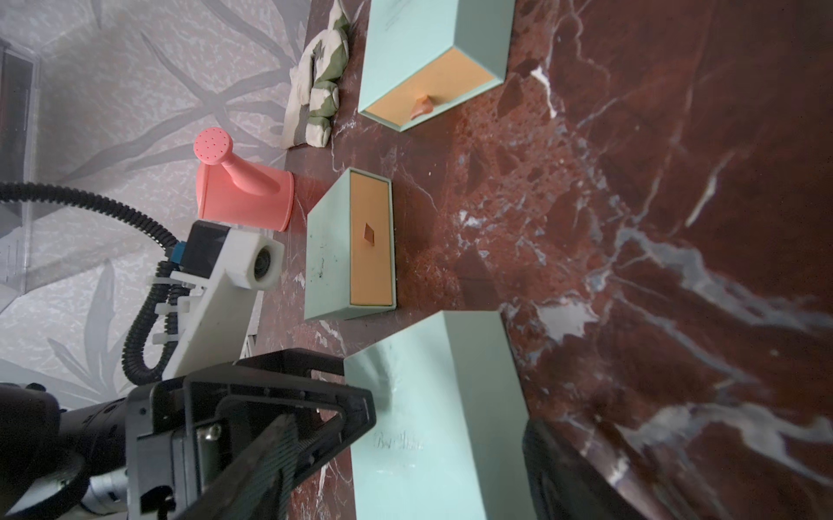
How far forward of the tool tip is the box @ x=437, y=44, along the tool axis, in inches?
Depth-wise, along the approach, the box @ x=437, y=44 lies in front of the fingers by 3.8 in.
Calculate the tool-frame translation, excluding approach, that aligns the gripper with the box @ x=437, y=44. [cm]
To line the gripper up with the box @ x=437, y=44 in its own frame, it should move 1.3 cm right and 11.1 cm up.
